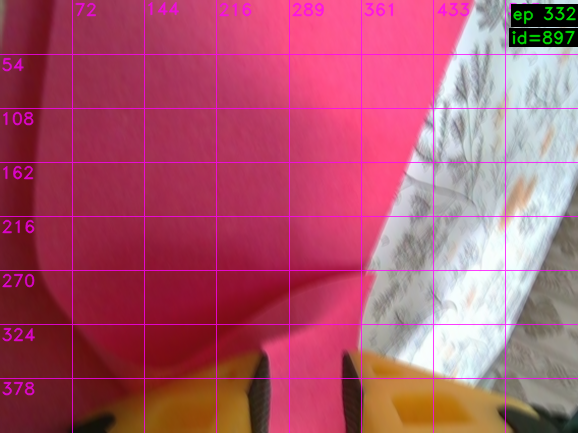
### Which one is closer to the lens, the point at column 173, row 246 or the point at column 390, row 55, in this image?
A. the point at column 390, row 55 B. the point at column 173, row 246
B

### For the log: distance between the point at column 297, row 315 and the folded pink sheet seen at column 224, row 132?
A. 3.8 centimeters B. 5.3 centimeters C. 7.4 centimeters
B

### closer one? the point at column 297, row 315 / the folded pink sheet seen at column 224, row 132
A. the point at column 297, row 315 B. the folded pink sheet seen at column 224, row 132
B

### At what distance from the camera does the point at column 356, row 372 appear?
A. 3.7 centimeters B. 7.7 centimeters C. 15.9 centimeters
B

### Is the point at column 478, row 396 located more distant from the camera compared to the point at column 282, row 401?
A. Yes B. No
B

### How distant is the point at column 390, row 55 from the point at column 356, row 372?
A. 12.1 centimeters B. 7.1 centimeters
B

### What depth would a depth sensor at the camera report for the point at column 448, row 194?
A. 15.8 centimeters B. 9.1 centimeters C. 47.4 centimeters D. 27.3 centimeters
A

